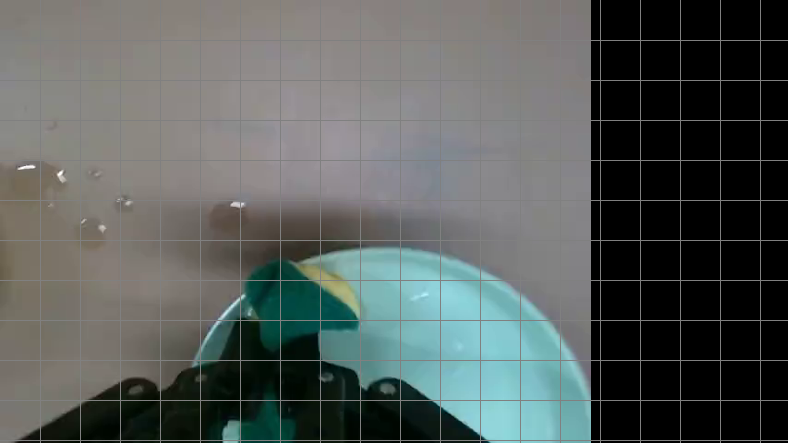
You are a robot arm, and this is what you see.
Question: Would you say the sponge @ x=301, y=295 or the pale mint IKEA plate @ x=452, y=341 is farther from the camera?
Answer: The pale mint IKEA plate.

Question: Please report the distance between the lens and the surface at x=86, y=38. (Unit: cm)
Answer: 17.1 centimeters.

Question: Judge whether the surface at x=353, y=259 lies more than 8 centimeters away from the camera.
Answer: Yep.

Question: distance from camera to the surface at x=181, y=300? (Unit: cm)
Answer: 18.0 centimeters.

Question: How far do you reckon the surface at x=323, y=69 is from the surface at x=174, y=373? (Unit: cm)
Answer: 16.8 centimeters.

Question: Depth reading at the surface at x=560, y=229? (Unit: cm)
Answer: 16.4 centimeters.

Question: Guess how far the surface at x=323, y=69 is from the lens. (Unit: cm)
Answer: 16.5 centimeters.

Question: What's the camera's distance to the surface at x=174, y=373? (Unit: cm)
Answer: 18.4 centimeters.

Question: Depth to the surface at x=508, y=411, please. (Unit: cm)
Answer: 16.9 centimeters.

